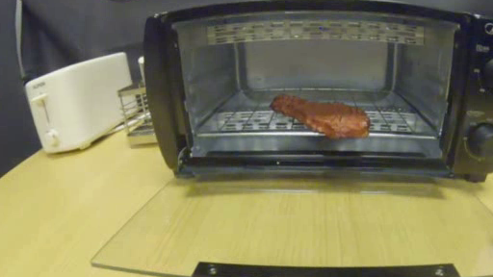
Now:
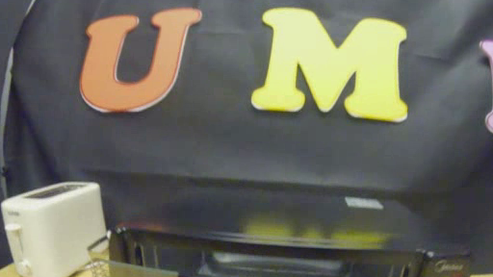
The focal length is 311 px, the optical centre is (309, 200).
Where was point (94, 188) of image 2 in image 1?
[121, 55]
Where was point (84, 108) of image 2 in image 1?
[101, 0]
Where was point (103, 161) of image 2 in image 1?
[126, 37]
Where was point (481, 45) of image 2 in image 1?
out of view
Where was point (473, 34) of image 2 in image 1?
out of view
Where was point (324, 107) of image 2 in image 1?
out of view
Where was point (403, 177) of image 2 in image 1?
hidden
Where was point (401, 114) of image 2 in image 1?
out of view
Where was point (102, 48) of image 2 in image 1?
out of view
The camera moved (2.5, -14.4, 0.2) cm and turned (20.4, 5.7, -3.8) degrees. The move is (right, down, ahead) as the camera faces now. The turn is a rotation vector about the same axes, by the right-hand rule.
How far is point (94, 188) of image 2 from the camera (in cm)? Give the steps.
Same point in image 1: (121, 55)
Lens distortion: too large to triangulate
Estimated depth ≈ 50.3 cm
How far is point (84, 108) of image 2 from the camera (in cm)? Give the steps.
Same point in image 1: (101, 0)
Lens distortion: too large to triangulate
Estimated depth ≈ 55.9 cm
